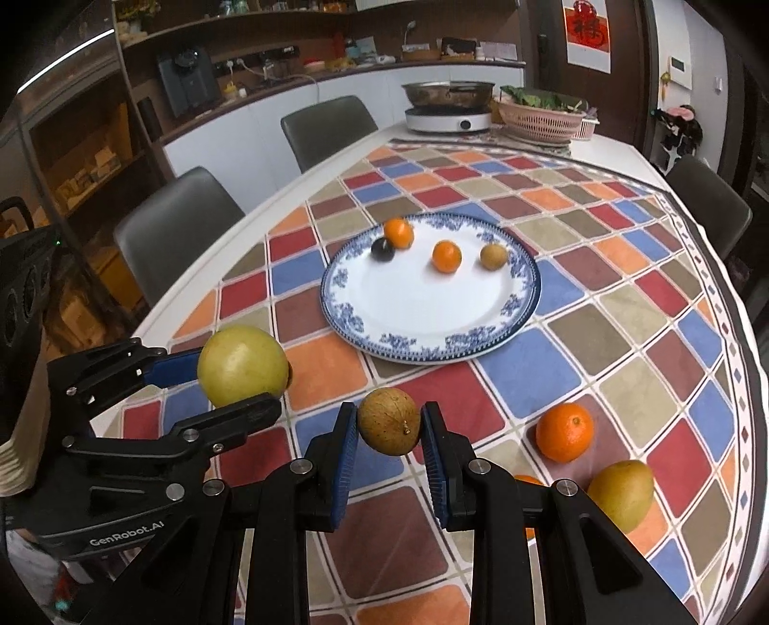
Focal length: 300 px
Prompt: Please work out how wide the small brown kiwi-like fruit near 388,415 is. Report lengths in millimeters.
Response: 24 mm

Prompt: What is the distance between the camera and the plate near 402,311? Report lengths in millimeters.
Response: 271 mm

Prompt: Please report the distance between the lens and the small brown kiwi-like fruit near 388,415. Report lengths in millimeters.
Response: 107 mm

